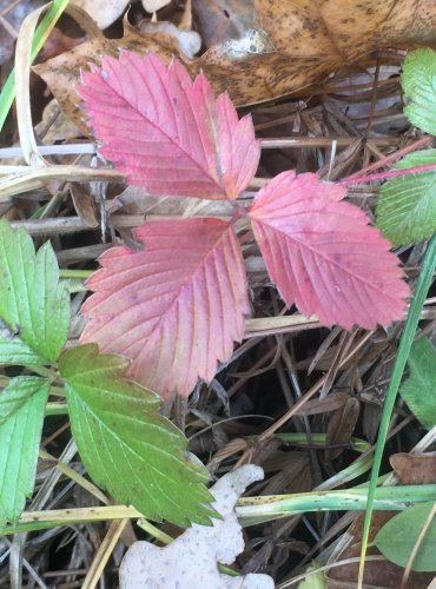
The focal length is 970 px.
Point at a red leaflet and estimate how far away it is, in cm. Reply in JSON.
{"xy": [171, 303], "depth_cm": 16.7}
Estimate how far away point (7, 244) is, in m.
0.18
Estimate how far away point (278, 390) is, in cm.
22.2
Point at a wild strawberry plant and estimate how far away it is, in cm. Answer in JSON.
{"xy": [206, 255], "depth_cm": 16.9}
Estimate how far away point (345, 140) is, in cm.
20.9
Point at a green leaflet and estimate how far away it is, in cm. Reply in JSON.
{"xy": [132, 441], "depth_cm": 17.3}
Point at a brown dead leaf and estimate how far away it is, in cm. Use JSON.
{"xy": [93, 54], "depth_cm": 20.6}
